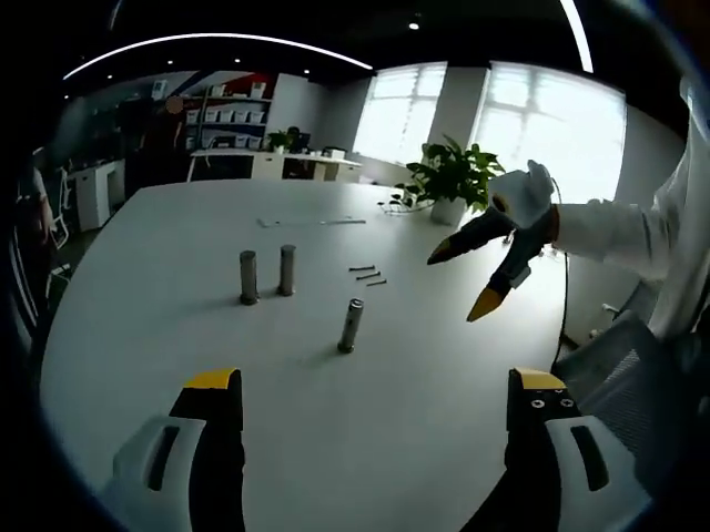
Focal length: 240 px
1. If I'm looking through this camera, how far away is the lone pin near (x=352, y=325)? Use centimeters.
22.3
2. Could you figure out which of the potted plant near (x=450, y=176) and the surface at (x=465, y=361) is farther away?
potted plant near (x=450, y=176)
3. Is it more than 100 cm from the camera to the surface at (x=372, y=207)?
no
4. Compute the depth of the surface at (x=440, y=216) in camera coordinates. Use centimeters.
89.4
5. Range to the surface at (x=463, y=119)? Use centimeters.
224.0
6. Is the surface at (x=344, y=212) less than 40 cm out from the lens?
no
